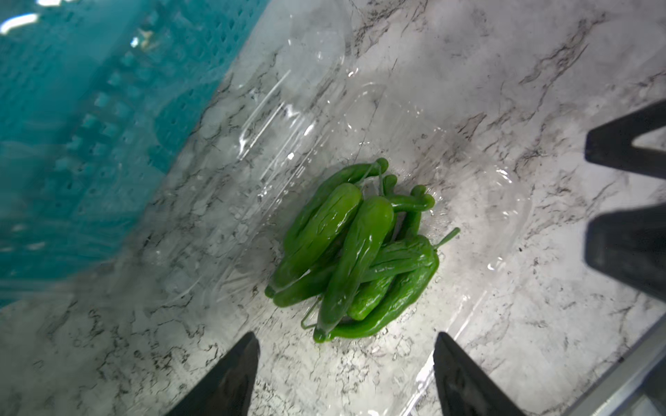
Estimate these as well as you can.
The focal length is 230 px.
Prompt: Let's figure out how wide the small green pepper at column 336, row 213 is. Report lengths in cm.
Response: About 1.8 centimeters.

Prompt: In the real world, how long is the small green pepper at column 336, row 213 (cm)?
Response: About 8.0 centimeters.

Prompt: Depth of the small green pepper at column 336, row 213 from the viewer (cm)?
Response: About 14.0 centimeters.

